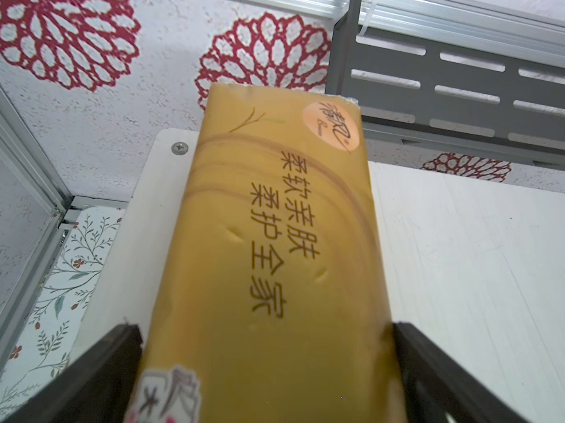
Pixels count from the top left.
tool tip to the shelved gold pack	26 millimeters
